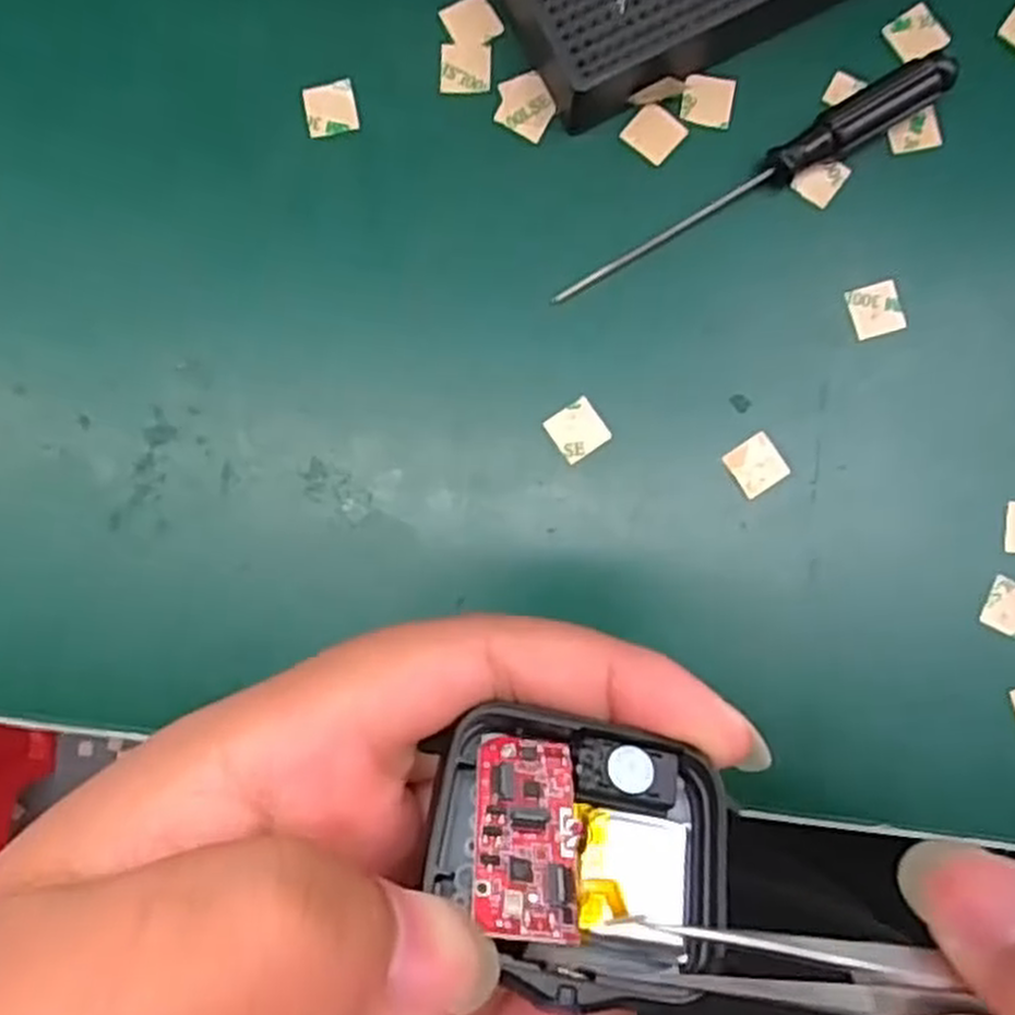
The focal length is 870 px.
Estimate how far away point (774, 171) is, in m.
0.252
